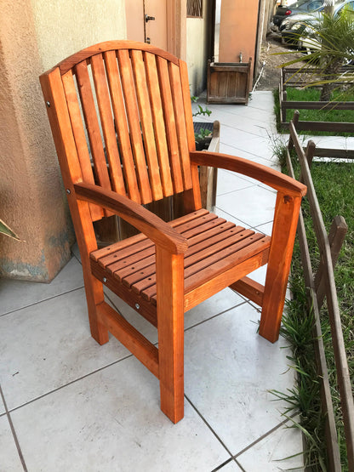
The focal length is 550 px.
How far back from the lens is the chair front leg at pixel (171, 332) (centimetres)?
The camera is 162.6 cm from the chair front leg at pixel (171, 332).
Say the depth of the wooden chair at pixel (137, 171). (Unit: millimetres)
Approximately 1970 mm.
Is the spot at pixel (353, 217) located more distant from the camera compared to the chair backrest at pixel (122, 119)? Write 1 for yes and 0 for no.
1
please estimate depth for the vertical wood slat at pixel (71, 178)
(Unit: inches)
The depth is 69.8 in.
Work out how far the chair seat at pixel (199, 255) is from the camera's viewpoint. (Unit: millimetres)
1839 mm.
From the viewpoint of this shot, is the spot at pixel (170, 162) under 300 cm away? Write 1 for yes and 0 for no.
1
